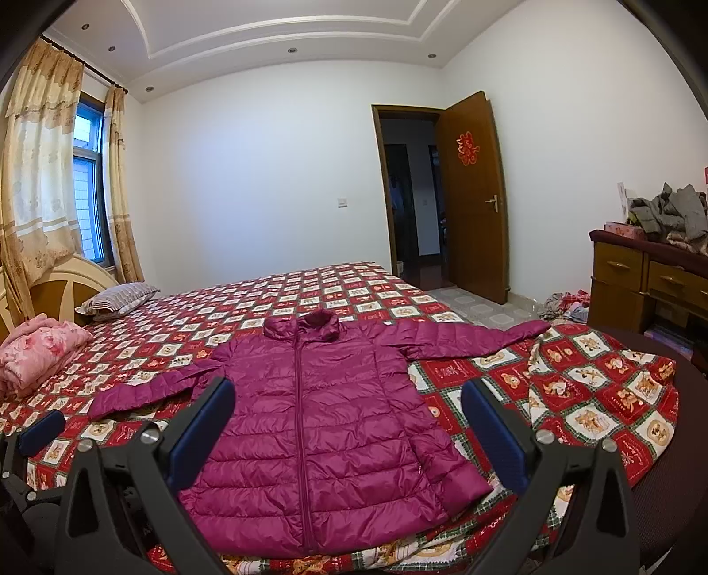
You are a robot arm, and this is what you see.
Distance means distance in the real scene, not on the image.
- what is distance between point x=371, y=144 and point x=527, y=102
- Approximately 1.563 m.
- what is distance between point x=290, y=451 and point x=294, y=169
- Approximately 2.501 m.
- what is distance between point x=375, y=490 and point x=244, y=300
- Approximately 1.058 m.
- Find the depth of point x=294, y=169.
- Roughly 2.320 m from the viewpoint.
- Please report the distance between the lens and point x=371, y=144.
- Somewhere near 2.374 m.
- What is the distance between the camera and point x=290, y=451?
- 0.334 m from the camera.
